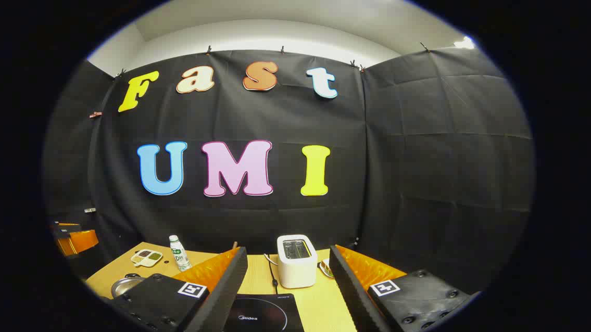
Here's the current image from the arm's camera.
200 cm — is the surface at (232, 133) closer than that to the camera? Reply YES or NO.
YES.

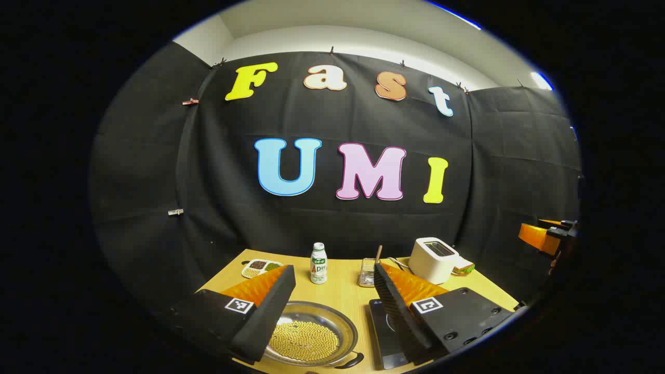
100 cm — is the compartment dish at (260, 267) closer than that to the camera? Reply YES or NO.
YES.

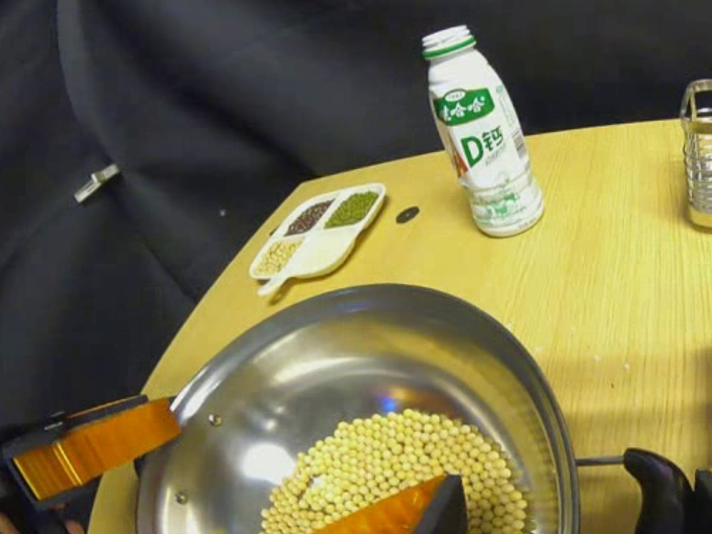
70 cm — is the white plastic bottle at (482, 137) closer than that to the camera? Reply YES or NO.
YES.

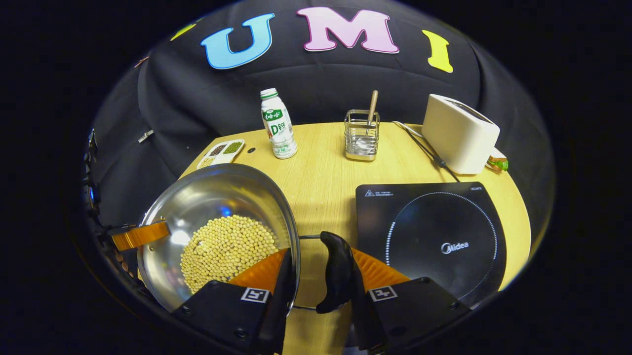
50 cm — is the white drink bottle at (277, 126) closer than that to the camera? Reply YES or NO.
YES.

